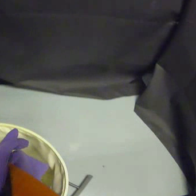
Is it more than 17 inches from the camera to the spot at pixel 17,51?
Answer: Yes
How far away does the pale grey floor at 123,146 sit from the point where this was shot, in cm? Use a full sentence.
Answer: In camera coordinates, the pale grey floor at 123,146 has a depth of 113.0 centimeters.
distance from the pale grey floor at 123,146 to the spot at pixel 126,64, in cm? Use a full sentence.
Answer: From the pale grey floor at 123,146 to the spot at pixel 126,64 it is 54.5 centimeters.
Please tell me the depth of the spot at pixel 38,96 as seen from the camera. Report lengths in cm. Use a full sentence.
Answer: In camera coordinates, the spot at pixel 38,96 has a depth of 112.1 centimeters.
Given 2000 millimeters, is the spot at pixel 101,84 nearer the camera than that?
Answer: Yes
